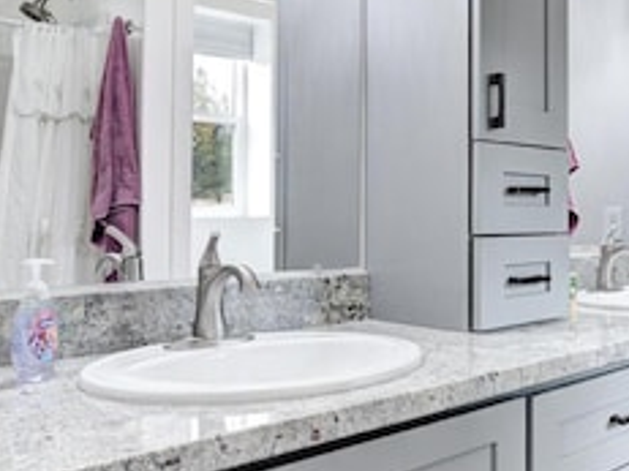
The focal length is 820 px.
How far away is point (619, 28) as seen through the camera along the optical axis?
101 inches

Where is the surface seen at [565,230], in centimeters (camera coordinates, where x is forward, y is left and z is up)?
(179, -57, 1)

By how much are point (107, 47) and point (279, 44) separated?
0.40m

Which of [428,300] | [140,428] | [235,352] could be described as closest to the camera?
[140,428]

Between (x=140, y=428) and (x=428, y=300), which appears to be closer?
(x=140, y=428)

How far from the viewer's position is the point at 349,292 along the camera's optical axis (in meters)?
1.79

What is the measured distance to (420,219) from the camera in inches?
66.3

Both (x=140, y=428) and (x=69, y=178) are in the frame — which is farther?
(x=69, y=178)

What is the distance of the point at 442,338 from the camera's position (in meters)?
1.54

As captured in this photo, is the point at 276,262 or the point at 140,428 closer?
the point at 140,428

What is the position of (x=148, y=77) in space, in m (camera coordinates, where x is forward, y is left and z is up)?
(1.52, 0.29, 0.29)

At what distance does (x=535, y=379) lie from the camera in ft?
4.15

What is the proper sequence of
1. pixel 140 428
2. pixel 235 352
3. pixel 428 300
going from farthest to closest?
pixel 428 300
pixel 235 352
pixel 140 428

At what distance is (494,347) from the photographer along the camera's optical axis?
143 centimetres

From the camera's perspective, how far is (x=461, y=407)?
1.17 m

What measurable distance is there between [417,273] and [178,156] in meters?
0.53

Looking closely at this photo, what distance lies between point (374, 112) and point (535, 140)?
356mm

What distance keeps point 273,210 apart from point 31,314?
0.62 m

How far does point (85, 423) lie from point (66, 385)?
22 cm

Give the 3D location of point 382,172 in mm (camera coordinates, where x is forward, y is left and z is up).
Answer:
(1768, -156, 137)

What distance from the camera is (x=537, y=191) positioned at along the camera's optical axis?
1.73 meters

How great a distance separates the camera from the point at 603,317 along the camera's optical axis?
1830mm

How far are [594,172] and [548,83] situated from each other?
0.81 metres
